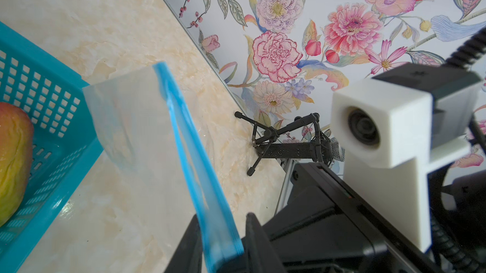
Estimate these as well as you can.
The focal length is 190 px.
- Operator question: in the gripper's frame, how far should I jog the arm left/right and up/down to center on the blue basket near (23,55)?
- Move 202 mm to the left and 58 mm up.
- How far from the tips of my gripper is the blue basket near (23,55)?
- About 247 mm from the blue basket near (23,55).
